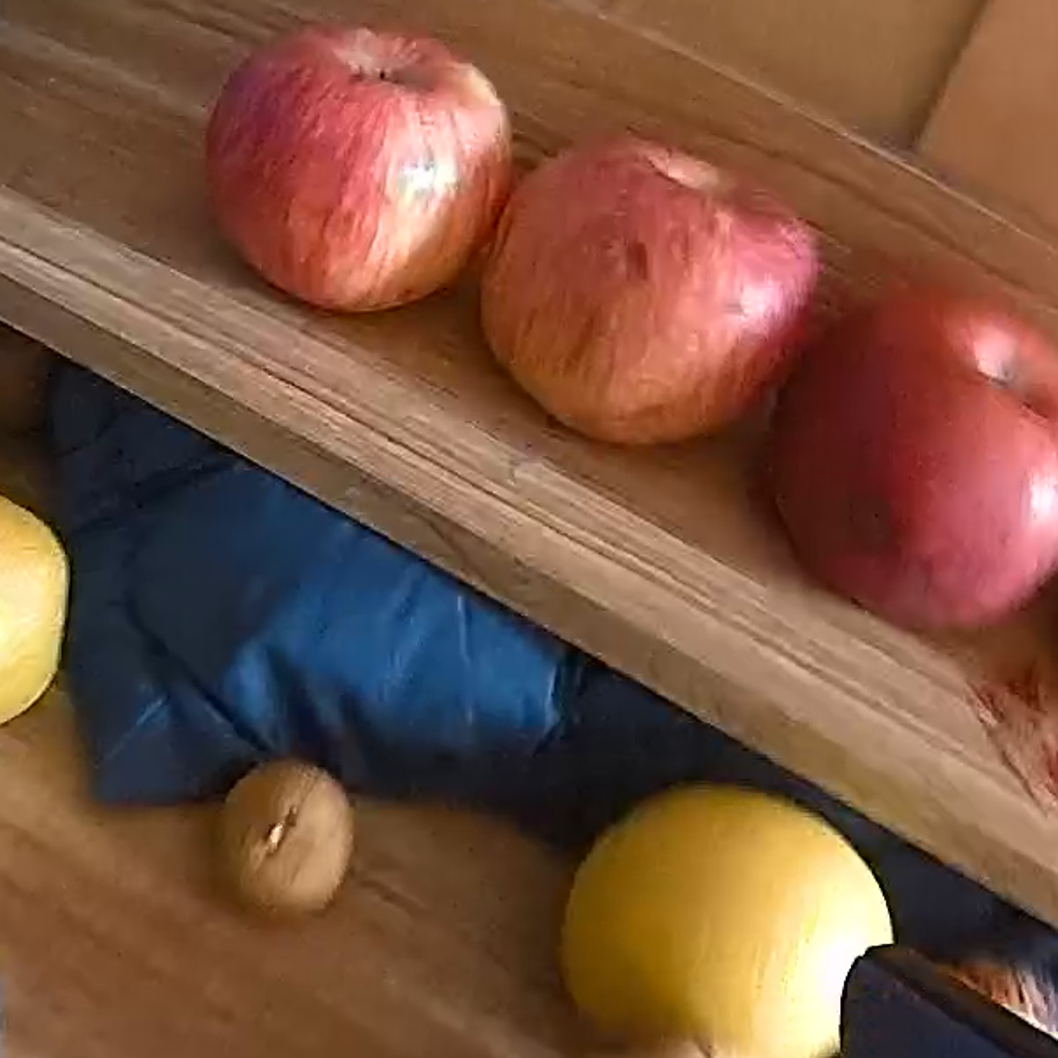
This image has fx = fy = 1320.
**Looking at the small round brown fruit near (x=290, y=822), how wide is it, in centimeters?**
2.5 centimeters

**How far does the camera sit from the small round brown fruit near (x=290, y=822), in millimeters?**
240 millimeters

